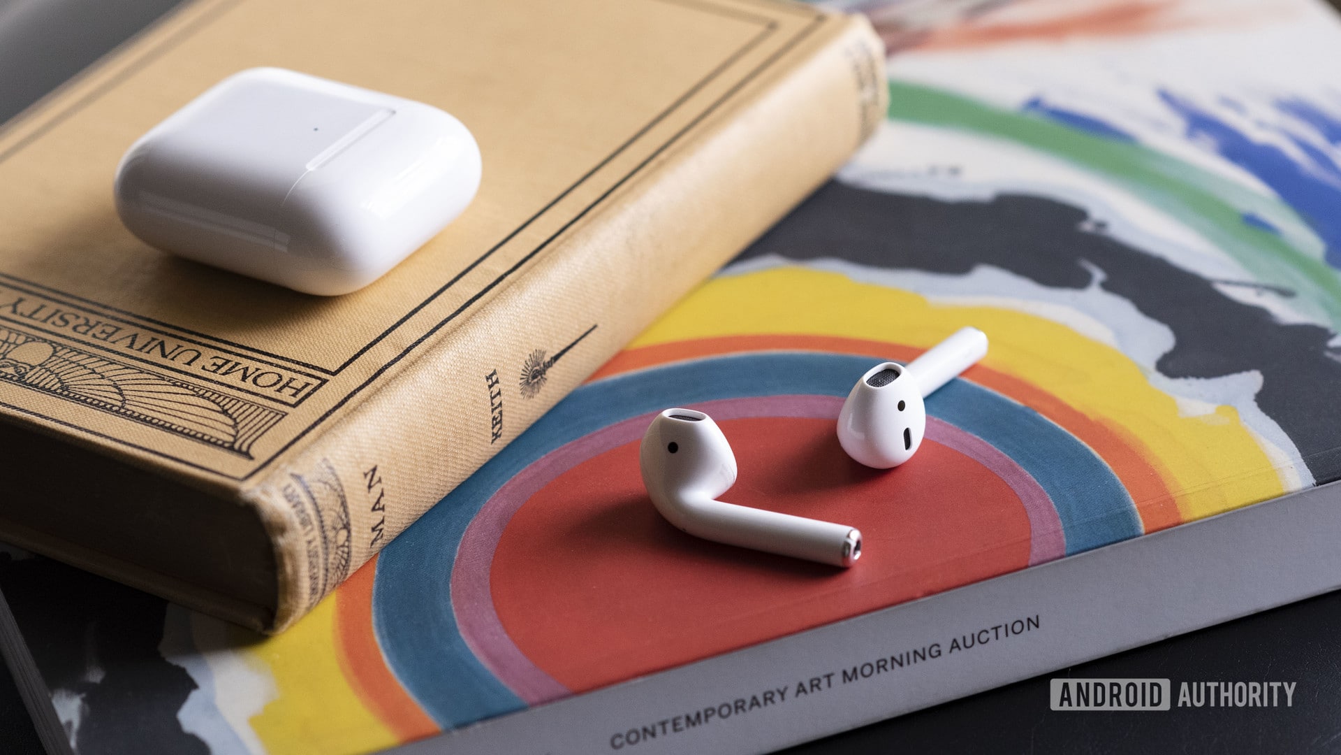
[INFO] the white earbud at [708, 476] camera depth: 29 centimeters
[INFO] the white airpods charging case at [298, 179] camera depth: 30 centimeters
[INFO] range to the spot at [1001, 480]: 30 centimeters
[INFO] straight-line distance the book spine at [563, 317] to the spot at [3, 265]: 9 centimeters
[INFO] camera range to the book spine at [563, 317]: 32 centimeters
